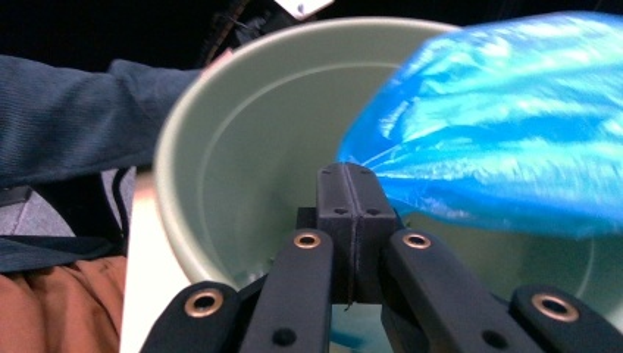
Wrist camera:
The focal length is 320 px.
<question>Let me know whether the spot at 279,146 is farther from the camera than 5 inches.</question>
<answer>Yes</answer>
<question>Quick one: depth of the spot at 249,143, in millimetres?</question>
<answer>219 millimetres</answer>
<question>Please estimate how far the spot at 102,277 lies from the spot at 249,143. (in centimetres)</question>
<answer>27.2 centimetres</answer>
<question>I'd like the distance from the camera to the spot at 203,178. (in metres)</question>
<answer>0.171 metres</answer>
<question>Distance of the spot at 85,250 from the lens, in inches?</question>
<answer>18.3 inches</answer>
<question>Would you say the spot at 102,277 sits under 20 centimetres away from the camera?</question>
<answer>No</answer>
